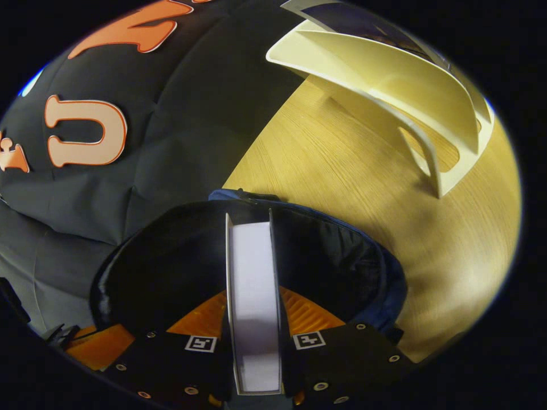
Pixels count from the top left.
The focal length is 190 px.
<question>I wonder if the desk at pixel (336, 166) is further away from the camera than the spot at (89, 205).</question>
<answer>no</answer>
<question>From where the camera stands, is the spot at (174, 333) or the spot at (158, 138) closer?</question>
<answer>the spot at (174, 333)</answer>
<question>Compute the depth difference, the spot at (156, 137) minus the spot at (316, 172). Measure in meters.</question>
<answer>0.090 m</answer>
